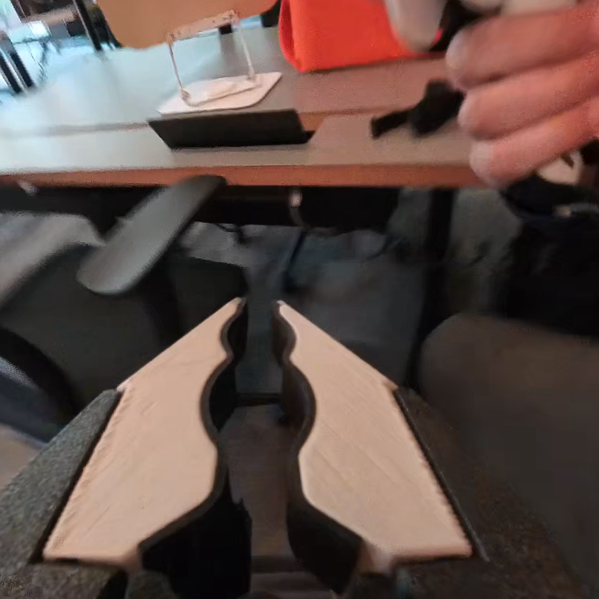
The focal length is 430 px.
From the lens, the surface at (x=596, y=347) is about 0.464 metres away.
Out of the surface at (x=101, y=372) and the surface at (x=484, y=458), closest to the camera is the surface at (x=484, y=458).
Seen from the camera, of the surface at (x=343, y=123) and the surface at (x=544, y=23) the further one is the surface at (x=343, y=123).
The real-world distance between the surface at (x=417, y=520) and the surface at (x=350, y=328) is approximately 1.272 metres.
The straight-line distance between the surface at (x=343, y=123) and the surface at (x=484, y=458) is 0.523 metres.
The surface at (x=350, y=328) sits 1.330 metres from the camera.
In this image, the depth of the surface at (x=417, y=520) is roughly 0.066 metres.
